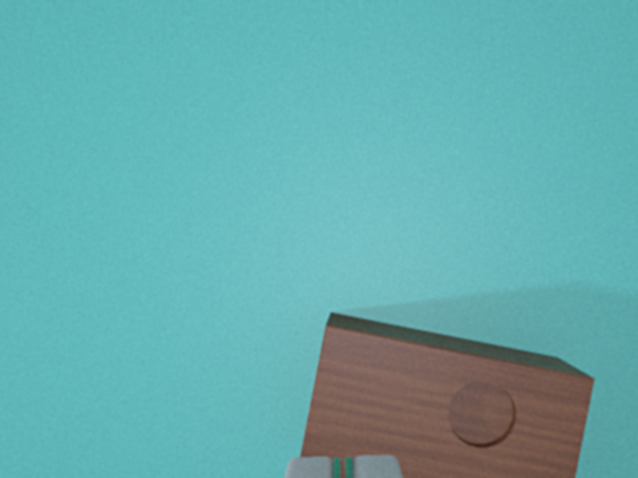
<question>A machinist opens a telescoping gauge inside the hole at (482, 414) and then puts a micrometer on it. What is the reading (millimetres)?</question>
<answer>18 mm</answer>
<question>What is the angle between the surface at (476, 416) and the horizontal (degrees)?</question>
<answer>0 degrees</answer>
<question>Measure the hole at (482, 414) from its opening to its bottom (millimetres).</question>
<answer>4 mm</answer>
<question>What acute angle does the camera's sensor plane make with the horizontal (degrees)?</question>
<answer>3 degrees</answer>
